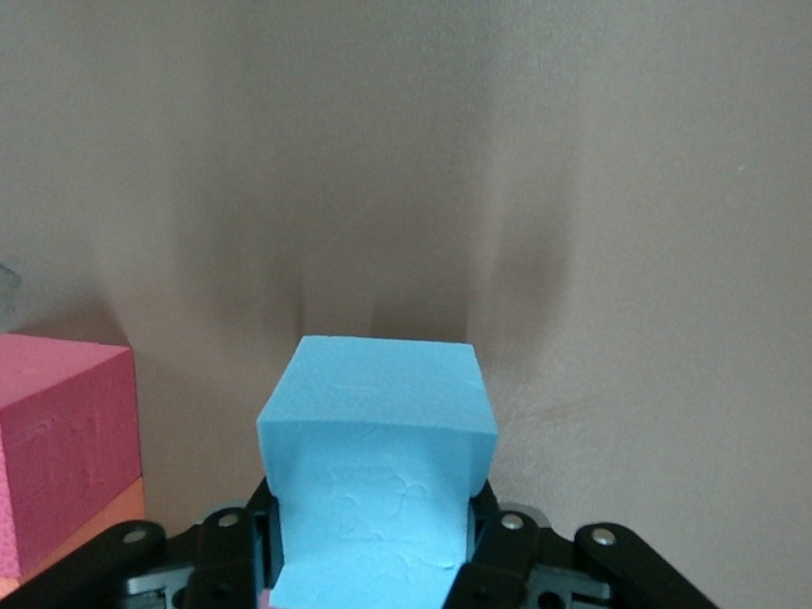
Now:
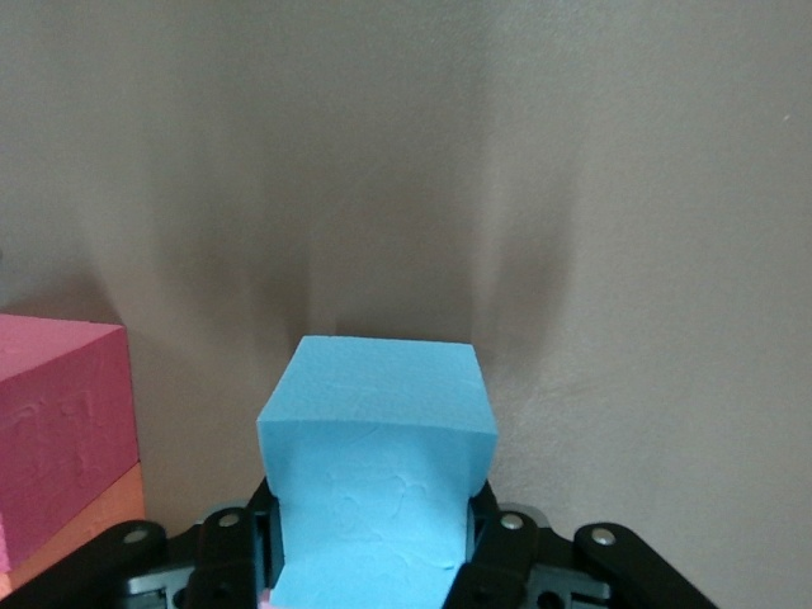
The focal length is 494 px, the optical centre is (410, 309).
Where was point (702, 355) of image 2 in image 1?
[670, 383]
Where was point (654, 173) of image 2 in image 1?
[622, 214]
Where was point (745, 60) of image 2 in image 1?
[702, 115]
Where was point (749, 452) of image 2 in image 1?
[716, 475]
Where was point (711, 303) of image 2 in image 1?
[677, 335]
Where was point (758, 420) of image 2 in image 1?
[723, 445]
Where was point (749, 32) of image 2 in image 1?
[704, 91]
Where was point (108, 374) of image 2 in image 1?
[115, 393]
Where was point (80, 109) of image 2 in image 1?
[97, 149]
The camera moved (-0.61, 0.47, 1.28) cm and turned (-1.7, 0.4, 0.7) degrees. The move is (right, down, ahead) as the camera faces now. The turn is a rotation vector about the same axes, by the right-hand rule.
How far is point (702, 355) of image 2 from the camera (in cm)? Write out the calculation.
Same point in image 1: (670, 383)
Lens distortion: small
With the camera's turn undone = (670, 383) rotated by (1.7, -0.4, -0.7) degrees = (665, 365)
Disparity in x = 665 - 702 = -37 px
Pixels from centre = 665 - 410 = 255 px
Depth = (focal length * move right - pixels from centre * move ahead) / disparity = (494 * (-0.61) - 255 * 1.28) / (-37) = (-301.34 - 326.4) / (-37) = -627.74 / (-37) = 17.0 cm
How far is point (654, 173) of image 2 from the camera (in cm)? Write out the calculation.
Same point in image 1: (622, 214)
Lens distortion: small
With the camera's turn undone = (622, 214) rotated by (1.7, -0.4, -0.7) degrees = (618, 196)
Disparity in x = 618 - 654 = -36 px
Pixels from centre = 618 - 410 = 208 px
Depth = (focal length * move right - pixels from centre * move ahead) / disparity = (494 * (-0.61) - 208 * 1.28) / (-36) = (-301.34 - 266.24) / (-36) = -567.58 / (-36) = 15.8 cm
